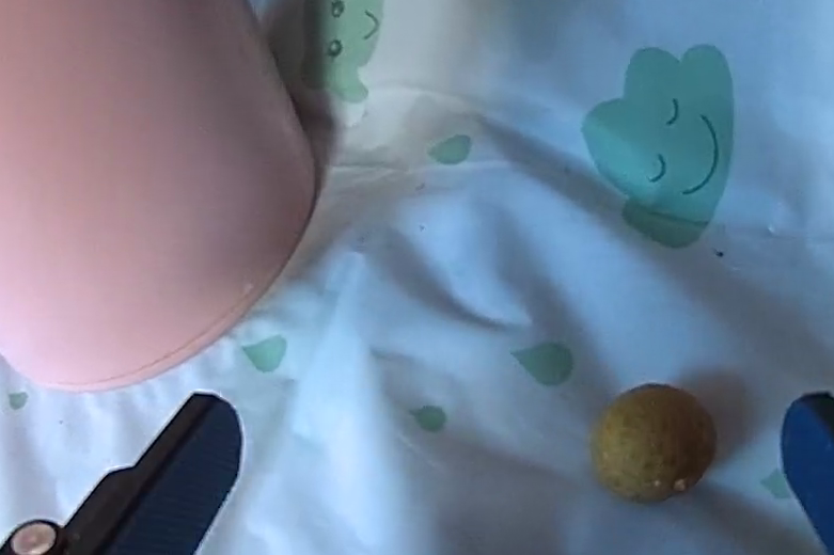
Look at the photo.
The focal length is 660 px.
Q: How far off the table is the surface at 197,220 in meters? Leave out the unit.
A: 0.023
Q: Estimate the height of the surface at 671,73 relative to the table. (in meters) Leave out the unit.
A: 0.019
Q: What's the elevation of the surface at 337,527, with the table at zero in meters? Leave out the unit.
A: 0.000
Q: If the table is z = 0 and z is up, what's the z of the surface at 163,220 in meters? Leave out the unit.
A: 0.029
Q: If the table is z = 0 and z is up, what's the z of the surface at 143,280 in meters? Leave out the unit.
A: 0.019
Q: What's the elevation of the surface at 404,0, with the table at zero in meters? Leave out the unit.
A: 0.032
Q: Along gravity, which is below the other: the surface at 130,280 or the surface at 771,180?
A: surface at 771,180
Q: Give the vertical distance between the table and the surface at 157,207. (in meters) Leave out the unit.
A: 0.033
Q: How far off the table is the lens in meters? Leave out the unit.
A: 0.135
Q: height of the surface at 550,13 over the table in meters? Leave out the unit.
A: 0.031
